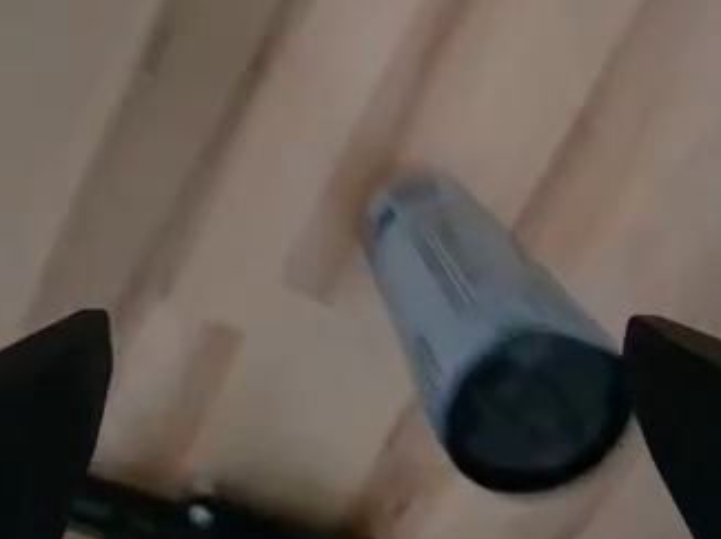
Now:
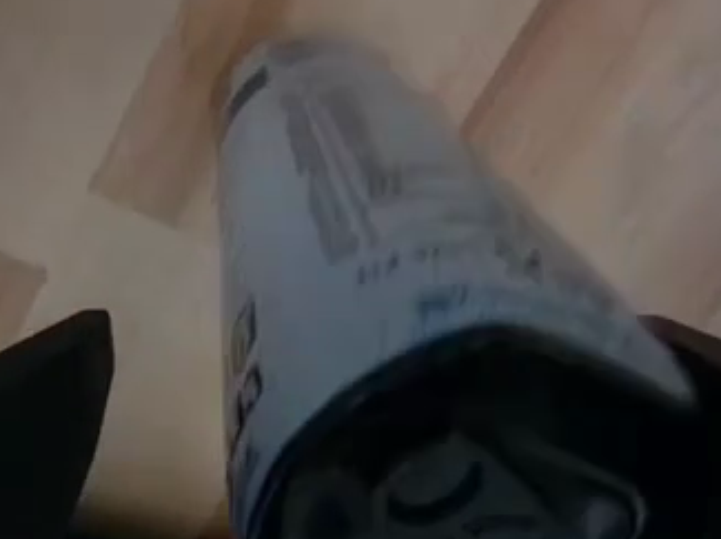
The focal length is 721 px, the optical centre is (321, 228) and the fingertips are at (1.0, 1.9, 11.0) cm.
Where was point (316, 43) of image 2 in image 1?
[421, 186]
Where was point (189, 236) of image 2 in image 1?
[338, 309]
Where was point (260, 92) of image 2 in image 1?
[393, 223]
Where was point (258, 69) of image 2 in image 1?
[388, 208]
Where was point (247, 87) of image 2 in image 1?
[383, 218]
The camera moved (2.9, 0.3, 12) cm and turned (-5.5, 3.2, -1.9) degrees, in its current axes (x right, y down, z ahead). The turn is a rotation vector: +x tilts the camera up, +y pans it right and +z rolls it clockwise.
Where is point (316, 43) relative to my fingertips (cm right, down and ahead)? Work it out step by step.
In image 1: (421, 186)
Lens distortion: small
With the camera's turn undone = (421, 186) rotated by (5.5, -3.2, 1.9) degrees = (383, 119)
Parallax in y = 119 − 43 = 76 px
Pixels from centre = 119 − 228 = -109 px
Depth = (focal length × move down − pixels from centre × move ahead) ÷ parallax = (721 × 0.3 − (-109) × 12) ÷ 76 = (216.3 − (-1308)) ÷ 76 = 1524.3 ÷ 76 = 20.1 cm
Right of the camera = (x − centre x) × depth ÷ focal length = (316 − 321) × 20.1 ÷ 721 = -0.1 cm
Down from the camera = (y − centre y) × depth ÷ focal length = (43 − 228) × 20.1 ÷ 721 = -5.2 cm
From the fingertips = (right, down, depth) − fingertips = (-0.1, -5.2, 20.1) − (1.0, 1.9, 11.0) = (-1.1, -7.1, 9.1) cm
Is that point where the fingertips would close? no
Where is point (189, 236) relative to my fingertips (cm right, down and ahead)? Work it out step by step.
In image 1: (338, 309)
Lens distortion: small
With the camera's turn undone = (338, 309) rotated by (5.5, -3.2, 1.9) degrees = (296, 239)
Parallax in x = 296 − 189 = 107 px
Pixels from centre = 296 − 321 = -25 px
Depth = (focal length × move right − pixels from centre × move ahead) ÷ parallax = (721 × 2.9 − (-25) × 12) ÷ 107 = (2090.9 − (-300)) ÷ 107 = 2390.9 ÷ 107 = 22.3 cm
Right of the camera = (x − centre x) × depth ÷ focal length = (189 − 321) × 22.3 ÷ 721 = -4.1 cm
Down from the camera = (y − centre y) × depth ÷ focal length = (236 − 228) × 22.3 ÷ 721 = 0.2 cm
From the fingertips = (right, down, depth) − fingertips = (-4.1, 0.2, 22.3) − (1.0, 1.9, 11.0) = (-5.1, -1.7, 11.3) cm
Is that point where the fingertips would close? no
